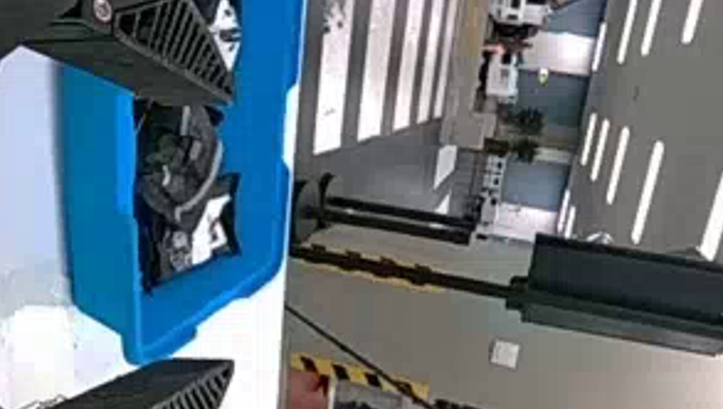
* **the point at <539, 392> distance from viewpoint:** 2.61 m
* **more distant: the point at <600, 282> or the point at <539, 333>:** The point at <539, 333>
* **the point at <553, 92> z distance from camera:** 9.56 m
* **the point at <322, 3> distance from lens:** 2.62 m
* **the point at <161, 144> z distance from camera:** 0.45 m
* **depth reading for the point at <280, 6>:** 0.52 m
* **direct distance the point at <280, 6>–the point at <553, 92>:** 9.91 m
